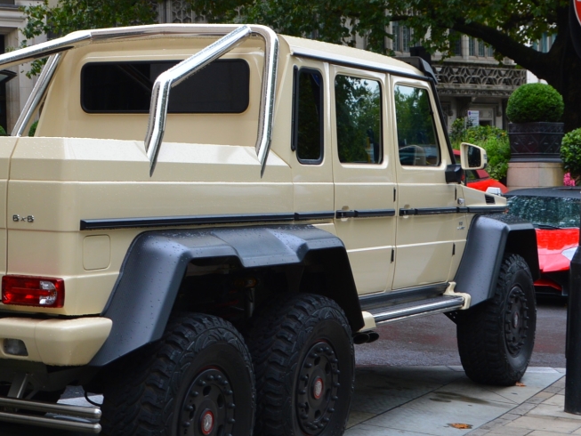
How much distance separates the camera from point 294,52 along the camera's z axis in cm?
610

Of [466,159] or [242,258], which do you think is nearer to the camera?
[242,258]

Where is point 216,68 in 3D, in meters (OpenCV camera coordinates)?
(-0.42, -0.85, 6.22)

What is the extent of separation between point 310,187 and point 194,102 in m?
0.83

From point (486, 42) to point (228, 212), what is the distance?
812 inches

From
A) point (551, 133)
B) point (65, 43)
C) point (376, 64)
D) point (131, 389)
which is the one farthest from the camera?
point (551, 133)

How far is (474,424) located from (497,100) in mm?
45153

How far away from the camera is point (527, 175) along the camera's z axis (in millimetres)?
21426

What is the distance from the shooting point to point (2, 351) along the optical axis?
14.7 feet

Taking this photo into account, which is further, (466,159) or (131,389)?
(466,159)

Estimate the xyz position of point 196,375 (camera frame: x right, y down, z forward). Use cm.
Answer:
(-43, 71, 494)

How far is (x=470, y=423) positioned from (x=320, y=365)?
1.80 m

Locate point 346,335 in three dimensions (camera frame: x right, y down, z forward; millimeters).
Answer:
(305, 647, 6061)

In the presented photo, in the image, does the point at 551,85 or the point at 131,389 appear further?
the point at 551,85

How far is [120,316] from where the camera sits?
182 inches

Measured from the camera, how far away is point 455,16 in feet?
69.0

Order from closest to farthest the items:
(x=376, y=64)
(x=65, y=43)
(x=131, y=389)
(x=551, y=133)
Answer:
(x=131, y=389) → (x=65, y=43) → (x=376, y=64) → (x=551, y=133)

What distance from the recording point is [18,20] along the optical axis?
34897mm

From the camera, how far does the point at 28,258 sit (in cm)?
447

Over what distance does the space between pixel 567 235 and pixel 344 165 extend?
7791 millimetres

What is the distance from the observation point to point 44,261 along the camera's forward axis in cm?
444

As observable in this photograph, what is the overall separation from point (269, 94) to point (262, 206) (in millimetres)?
596

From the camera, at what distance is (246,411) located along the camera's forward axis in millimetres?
5258
